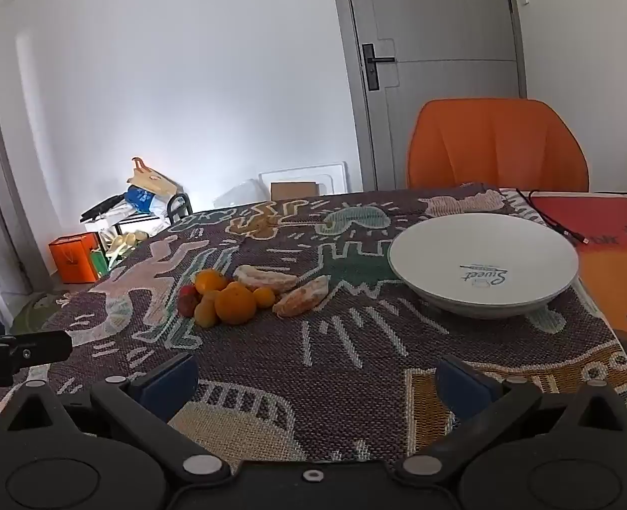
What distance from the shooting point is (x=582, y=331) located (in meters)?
0.26

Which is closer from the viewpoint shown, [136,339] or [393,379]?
[393,379]

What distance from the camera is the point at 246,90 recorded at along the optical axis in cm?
175.2

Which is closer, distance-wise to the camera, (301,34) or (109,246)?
(301,34)

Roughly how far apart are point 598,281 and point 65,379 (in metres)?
0.60

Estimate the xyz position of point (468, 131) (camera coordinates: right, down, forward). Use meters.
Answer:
(0.378, -0.303, 0.829)

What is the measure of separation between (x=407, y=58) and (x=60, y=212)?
247.6cm

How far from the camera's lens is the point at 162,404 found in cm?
10.0

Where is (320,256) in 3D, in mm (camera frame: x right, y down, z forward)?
(9, 2, 486)

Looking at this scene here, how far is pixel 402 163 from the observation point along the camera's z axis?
178.2 centimetres

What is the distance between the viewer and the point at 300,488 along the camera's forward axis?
50 mm

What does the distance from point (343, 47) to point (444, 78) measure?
49.5 cm

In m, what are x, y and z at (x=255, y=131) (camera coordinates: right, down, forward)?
(-0.295, -0.632, 1.840)

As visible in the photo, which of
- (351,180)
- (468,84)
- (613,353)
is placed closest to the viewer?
(613,353)

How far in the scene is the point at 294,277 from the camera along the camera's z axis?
43.4 cm

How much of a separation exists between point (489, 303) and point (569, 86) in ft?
4.32

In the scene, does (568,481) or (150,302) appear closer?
(568,481)

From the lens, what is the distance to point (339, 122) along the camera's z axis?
175.0 cm

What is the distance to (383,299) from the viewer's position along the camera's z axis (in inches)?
14.81

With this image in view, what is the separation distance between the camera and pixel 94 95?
1871mm

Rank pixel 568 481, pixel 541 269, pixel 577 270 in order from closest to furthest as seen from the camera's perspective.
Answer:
pixel 568 481 → pixel 577 270 → pixel 541 269

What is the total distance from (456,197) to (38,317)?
2.45 metres

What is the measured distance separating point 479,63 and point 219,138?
1.38m
